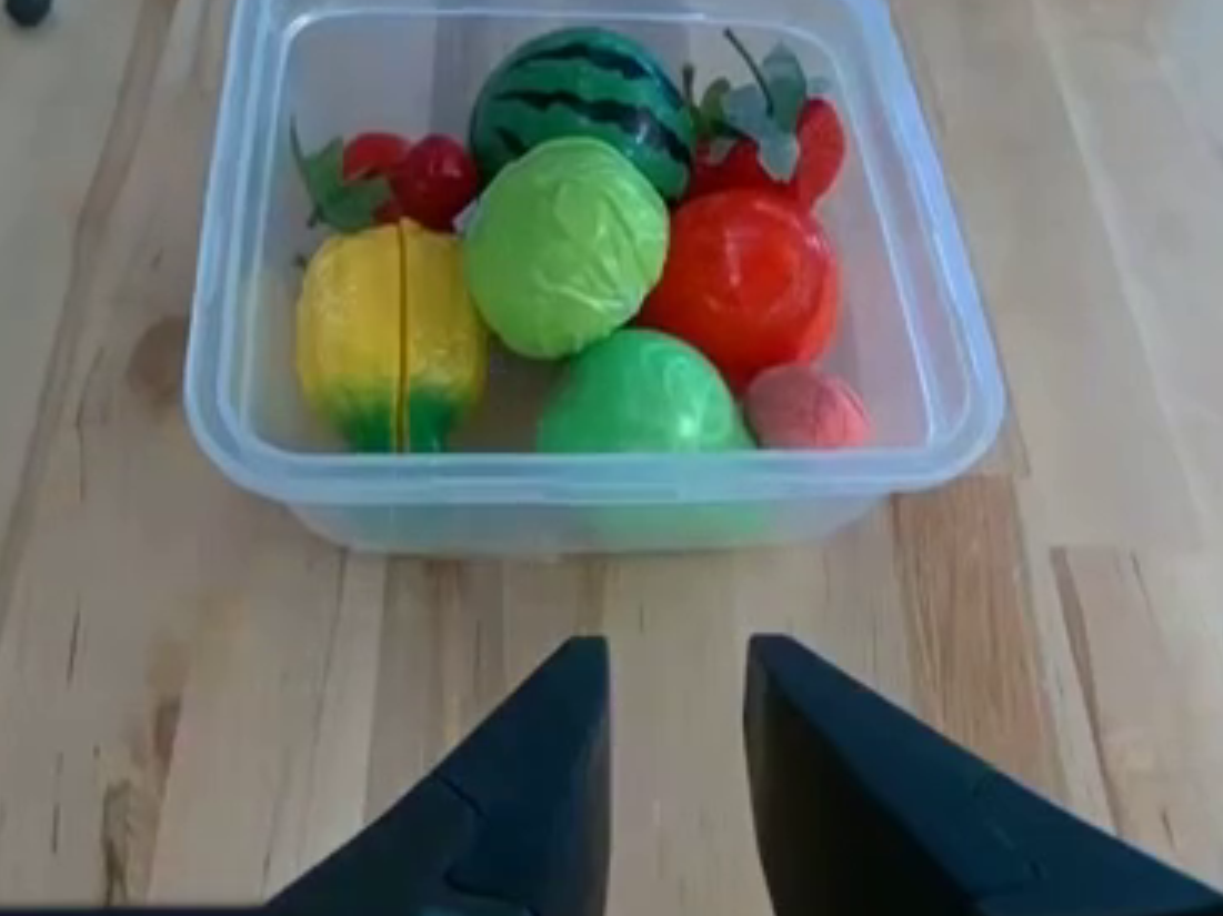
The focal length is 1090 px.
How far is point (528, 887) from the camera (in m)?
0.061
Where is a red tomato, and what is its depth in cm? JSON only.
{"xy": [744, 298], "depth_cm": 27.3}
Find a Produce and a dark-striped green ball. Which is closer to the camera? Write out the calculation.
Produce: at (564, 231), depth ≈ 24.4 cm
Dark-striped green ball: at (581, 81), depth ≈ 27.8 cm
Compare the depths: 24.4 < 27.8
Closer: Produce
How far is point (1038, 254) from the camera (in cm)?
35.5
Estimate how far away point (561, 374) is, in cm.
25.6
